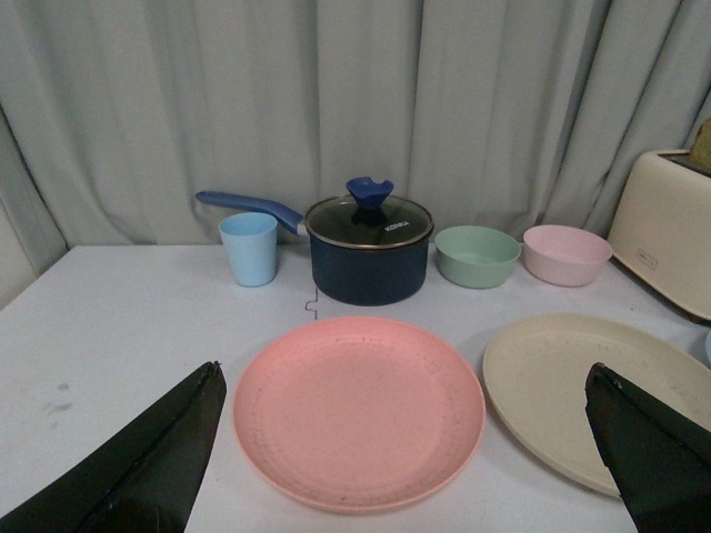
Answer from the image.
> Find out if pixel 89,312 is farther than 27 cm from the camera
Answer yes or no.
yes
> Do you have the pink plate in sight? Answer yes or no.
yes
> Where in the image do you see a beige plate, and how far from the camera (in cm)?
551,383, 44.4 cm
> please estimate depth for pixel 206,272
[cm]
Depth: 64.2 cm.
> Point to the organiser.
I can't find the organiser in this picture.
